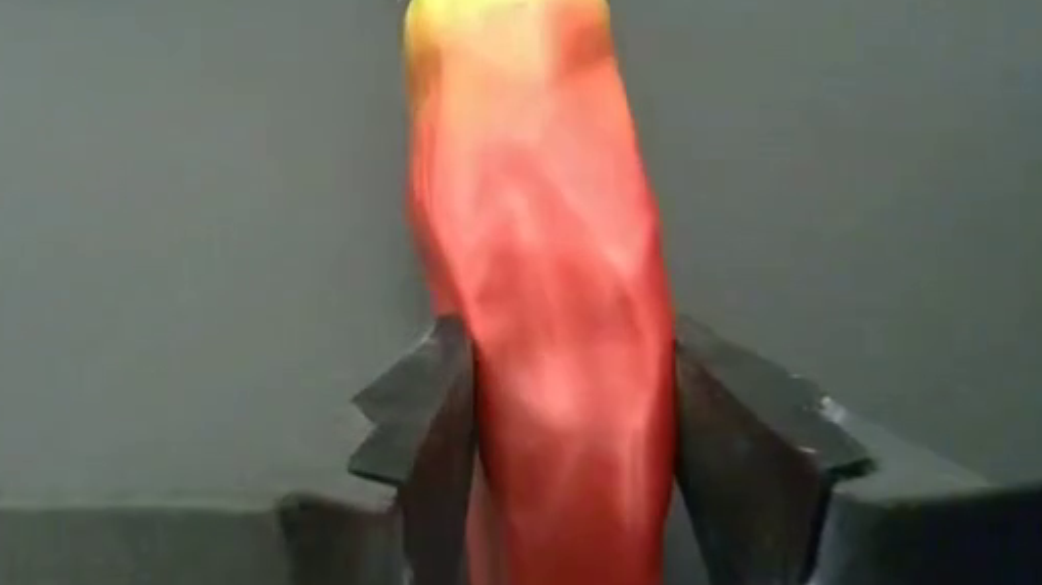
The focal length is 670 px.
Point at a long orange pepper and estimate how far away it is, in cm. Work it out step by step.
Pixel: (529, 189)
Endpoints: (426, 268), (658, 229)
Size in pixels = √((658 − 426)² + (268 − 229)²) = 235 px
Actual size ≈ 3.5 cm
Distance = focal length × actual size / size in pixels = 670 × 3.5 / 235 = 10.0 cm
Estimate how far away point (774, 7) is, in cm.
17.5
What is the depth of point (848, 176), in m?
0.156
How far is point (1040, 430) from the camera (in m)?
0.136
